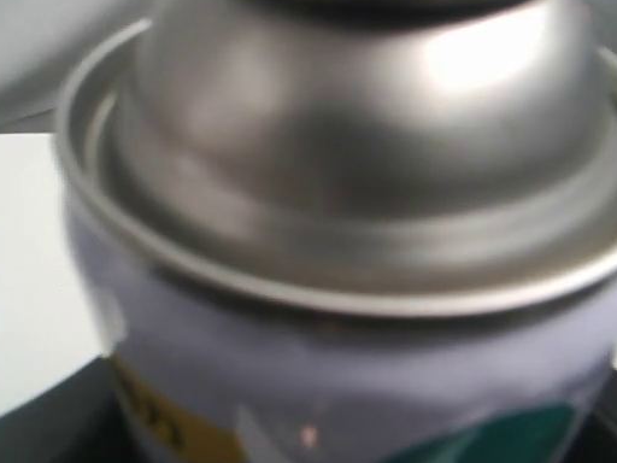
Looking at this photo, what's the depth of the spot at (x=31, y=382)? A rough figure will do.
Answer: 14 in.
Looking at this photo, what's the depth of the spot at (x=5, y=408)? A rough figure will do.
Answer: 13 in.
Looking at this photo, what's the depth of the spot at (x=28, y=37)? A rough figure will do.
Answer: 25 in.
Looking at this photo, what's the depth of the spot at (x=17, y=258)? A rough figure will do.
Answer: 16 in.
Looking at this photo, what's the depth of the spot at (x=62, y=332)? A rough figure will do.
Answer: 15 in.
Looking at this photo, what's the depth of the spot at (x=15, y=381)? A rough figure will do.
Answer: 14 in.
